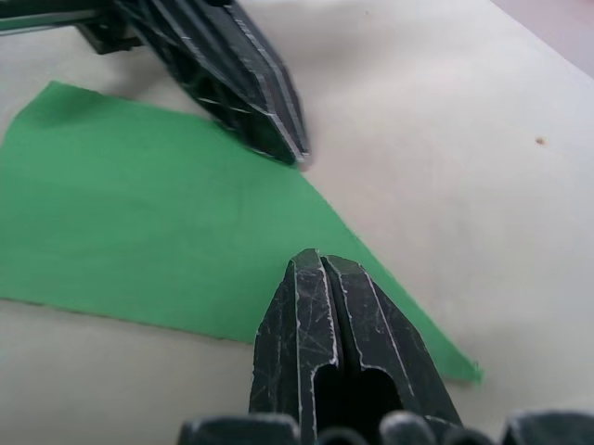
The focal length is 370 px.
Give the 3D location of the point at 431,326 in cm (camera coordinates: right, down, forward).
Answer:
(3.6, 2.9, 9.7)

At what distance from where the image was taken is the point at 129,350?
87 mm

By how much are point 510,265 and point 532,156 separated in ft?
0.177

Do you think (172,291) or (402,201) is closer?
(172,291)

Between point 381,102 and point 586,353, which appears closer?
point 586,353

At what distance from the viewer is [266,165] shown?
122 millimetres

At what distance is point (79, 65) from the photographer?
13.5 cm

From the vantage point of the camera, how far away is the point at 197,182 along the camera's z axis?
4.55 inches

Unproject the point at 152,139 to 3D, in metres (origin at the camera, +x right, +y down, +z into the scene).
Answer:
(-0.049, -0.027, 0.122)

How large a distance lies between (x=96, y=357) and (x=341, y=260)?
0.210 ft

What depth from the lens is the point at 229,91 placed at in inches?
4.35

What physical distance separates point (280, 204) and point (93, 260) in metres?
0.055

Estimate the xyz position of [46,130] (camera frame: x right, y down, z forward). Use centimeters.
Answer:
(-8.3, -3.0, 11.9)

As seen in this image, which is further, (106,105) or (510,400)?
(106,105)

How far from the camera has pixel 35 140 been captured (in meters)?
0.116

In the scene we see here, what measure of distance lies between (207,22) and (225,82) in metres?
0.019

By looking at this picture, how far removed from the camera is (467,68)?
0.536ft

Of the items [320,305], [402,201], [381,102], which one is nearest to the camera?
[320,305]

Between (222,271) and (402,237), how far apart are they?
0.055 metres

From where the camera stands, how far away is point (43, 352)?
0.277 feet

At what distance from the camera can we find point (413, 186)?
0.399ft

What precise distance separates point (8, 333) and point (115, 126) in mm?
70

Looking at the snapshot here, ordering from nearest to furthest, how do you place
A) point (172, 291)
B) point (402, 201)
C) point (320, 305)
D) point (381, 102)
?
1. point (320, 305)
2. point (172, 291)
3. point (402, 201)
4. point (381, 102)
